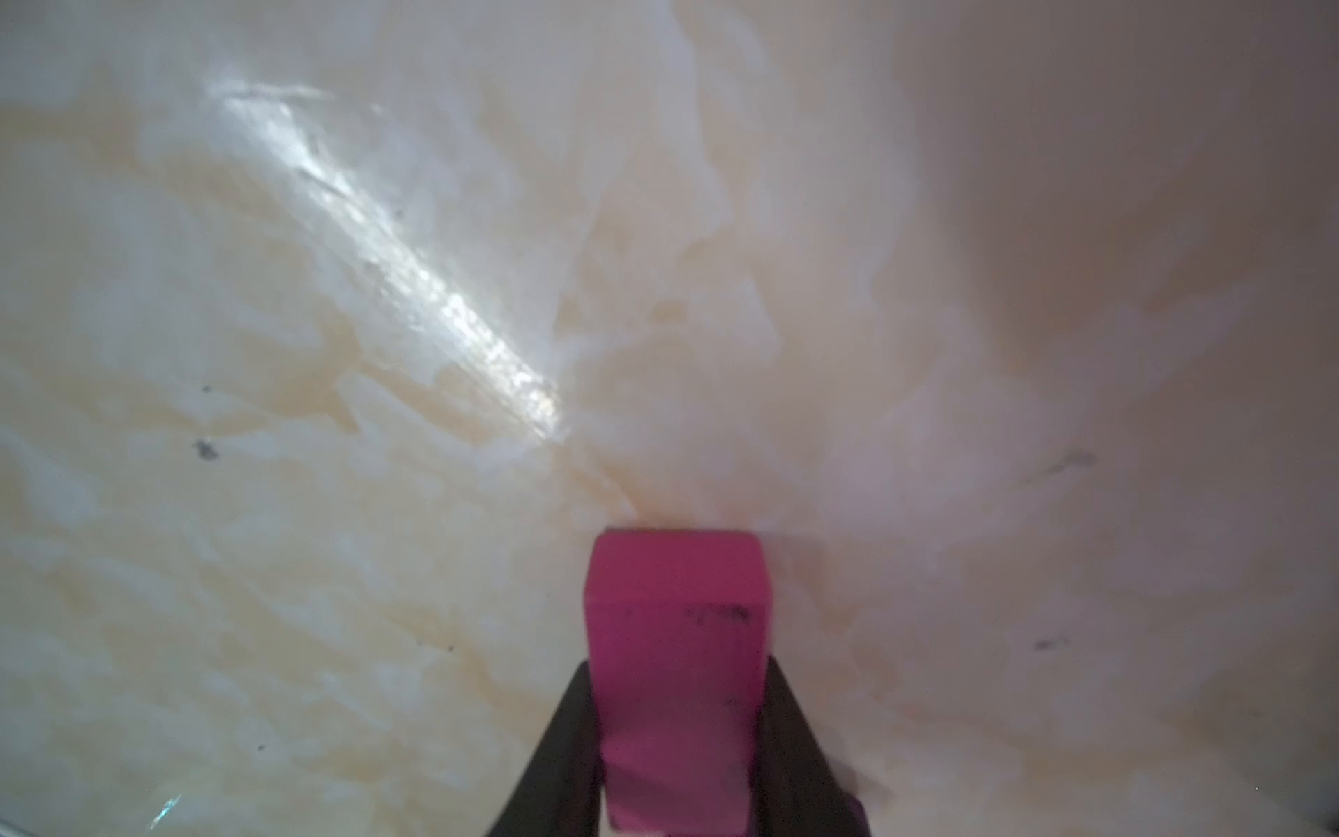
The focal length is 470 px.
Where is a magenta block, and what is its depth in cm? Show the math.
Location: (676, 588)
Opposite edges: (592, 682), (763, 682)
Size in pixels = 763 - 592 = 171 px
Real size: about 2.8 cm
Depth = focal length * real size / size in pixels = 470 * 2.8 / 171 = 7.7 cm
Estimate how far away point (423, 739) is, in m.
0.111
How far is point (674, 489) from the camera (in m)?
0.079
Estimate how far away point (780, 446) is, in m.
0.075
